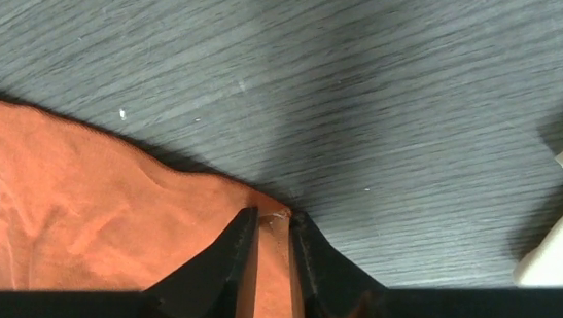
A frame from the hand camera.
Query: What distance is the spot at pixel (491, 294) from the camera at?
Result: 3.4 cm
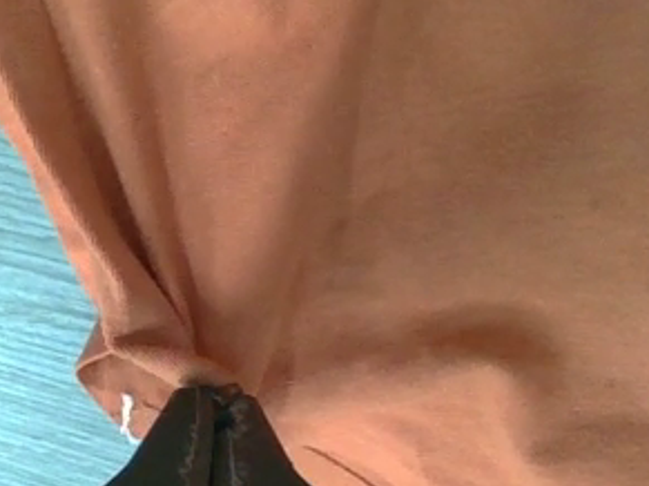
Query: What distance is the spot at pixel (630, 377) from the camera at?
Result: 15.6 cm
